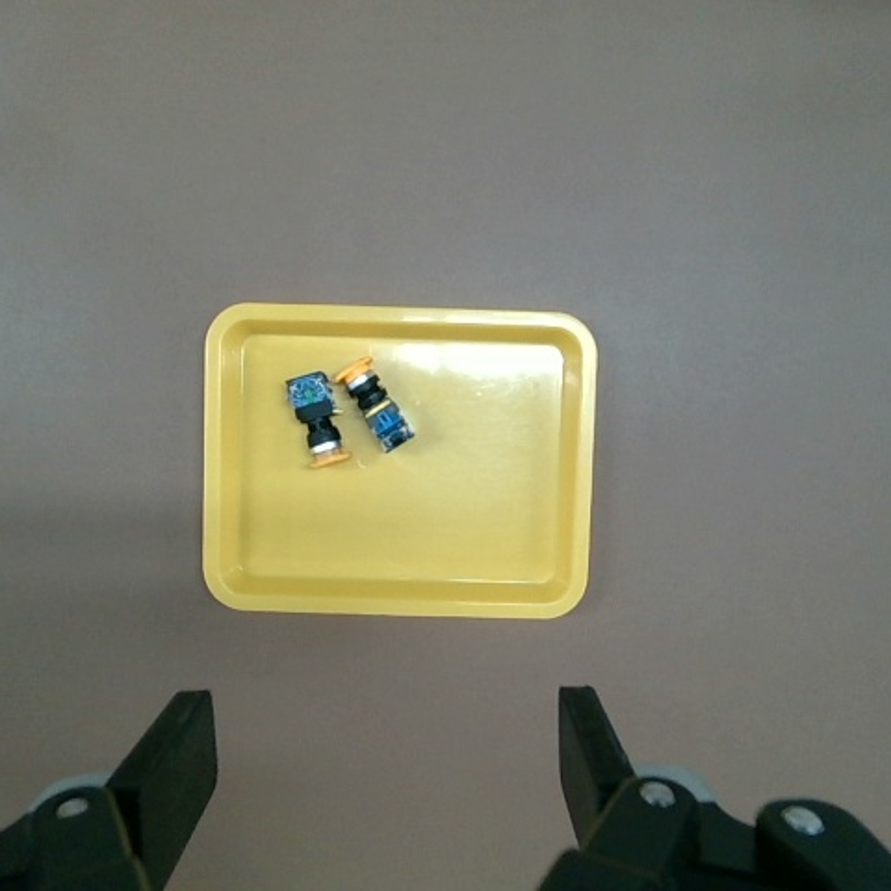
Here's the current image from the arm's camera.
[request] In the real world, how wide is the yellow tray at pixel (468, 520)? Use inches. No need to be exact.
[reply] about 13 in
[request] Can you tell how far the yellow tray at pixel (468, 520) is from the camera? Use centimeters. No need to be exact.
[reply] about 65 cm
